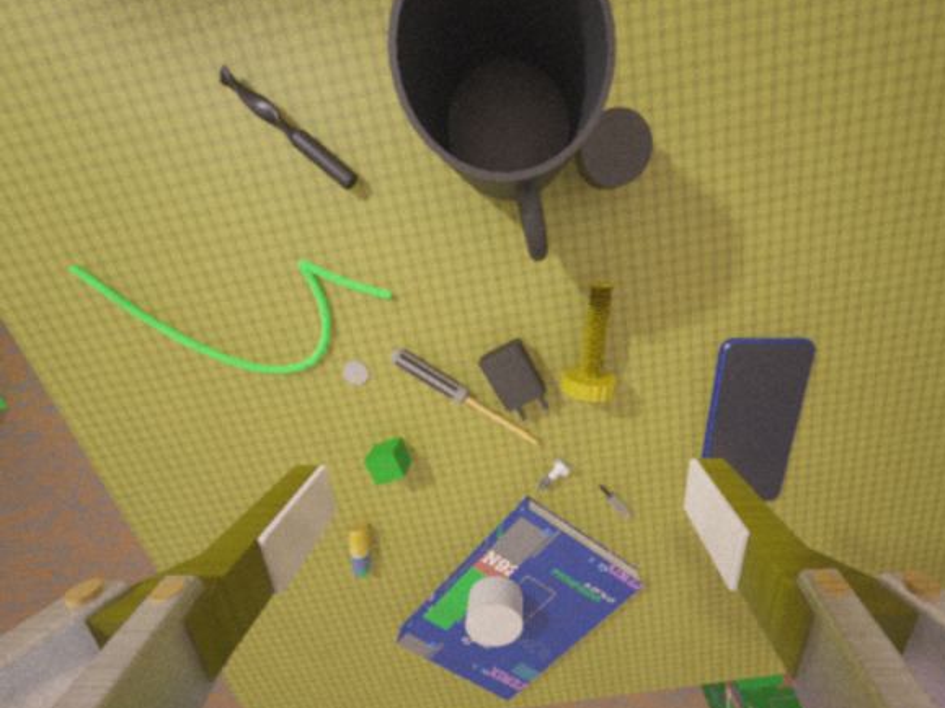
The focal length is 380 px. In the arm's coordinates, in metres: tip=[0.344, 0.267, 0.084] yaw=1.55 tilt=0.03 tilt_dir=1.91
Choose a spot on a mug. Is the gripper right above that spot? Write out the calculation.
Mug: pixel (503, 72)
Going straight down, the gripper lands at: (513, 326)
Offset right in the picture ≈ 0.000 m
Offset up in the picture ≈ 0.157 m
Picture right, in the arm's axes = (cos(yaw), sin(yaw)) = (cos(1.55), sin(1.55)) = (0.021, 1.000)
Picture up, in the arm's axes = (-sin(yaw), cos(yaw)) = (-1.000, 0.021)
Move = offset right × picture right + offset up × picture up = 0.000 × (0.021, 1.000) + 0.157 × (-1.000, 0.021) = (-0.157, 0.003) m
Target = tip + move = (0.344, 0.267) + (-0.157, 0.003) = (0.187, 0.270) m
Distance to move = √((-0.157)² + 0.003²) = 0.157 m
Lined up (within 0.02 m)? 0.157 ≥ 0.02, so no
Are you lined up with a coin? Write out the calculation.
Coin: pixel (356, 372)
Going straight down, the gripper lands at: (513, 326)
Offset right in the picture ≈ -0.118 m
Offset up in the picture ≈ -0.032 m
Picture right, in the arm's axes = (cos(yaw), sin(yaw)) = (cos(1.55), sin(1.55)) = (0.021, 1.000)
Picture up, in the arm's axes = (-sin(yaw), cos(yaw)) = (-1.000, 0.021)
Move = offset right × picture right + offset up × picture up = -0.118 × (0.021, 1.000) + (-0.032) × (-1.000, 0.021) = (0.030, -0.119) m
Target = tip + move = (0.344, 0.267) + (0.030, -0.119) = (0.374, 0.148) m
Distance to move = √(0.030² + (-0.119)²) = 0.123 m
Lined up (within 0.02 m)? 0.123 ≥ 0.02, so no
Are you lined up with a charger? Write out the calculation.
Charger: pixel (513, 376)
Going straight down, the gripper lands at: (513, 326)
Offset right in the picture ≈ 0.000 m
Offset up in the picture ≈ -0.030 m
Picture right, in the arm's axes = (cos(yaw), sin(yaw)) = (cos(1.55), sin(1.55)) = (0.021, 1.000)
Picture up, in the arm's axes = (-sin(yaw), cos(yaw)) = (-1.000, 0.021)
Move = offset right × picture right + offset up × picture up = 0.000 × (0.021, 1.000) + (-0.030) × (-1.000, 0.021) = (0.030, -0.001) m
Target = tip + move = (0.344, 0.267) + (0.030, -0.001) = (0.374, 0.266) m
Distance to move = √(0.030² + (-0.001)²) = 0.030 m
Lined up (within 0.02 m)? 0.030 ≥ 0.02, so no
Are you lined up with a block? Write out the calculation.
Block: pixel (389, 460)
Going straight down, the gripper lands at: (513, 326)
Offset right in the picture ≈ -0.096 m
Offset up in the picture ≈ -0.096 m
Picture right, in the arm's axes = (cos(yaw), sin(yaw)) = (cos(1.55), sin(1.55)) = (0.021, 1.000)
Picture up, in the arm's axes = (-sin(yaw), cos(yaw)) = (-1.000, 0.021)
Move = offset right × picture right + offset up × picture up = -0.096 × (0.021, 1.000) + (-0.096) × (-1.000, 0.021) = (0.094, -0.098) m
Target = tip + move = (0.344, 0.267) + (0.094, -0.098) = (0.438, 0.169) m
Distance to move = √(0.094² + (-0.098)²) = 0.136 m
Lined up (within 0.02 m)? 0.136 ≥ 0.02, so no
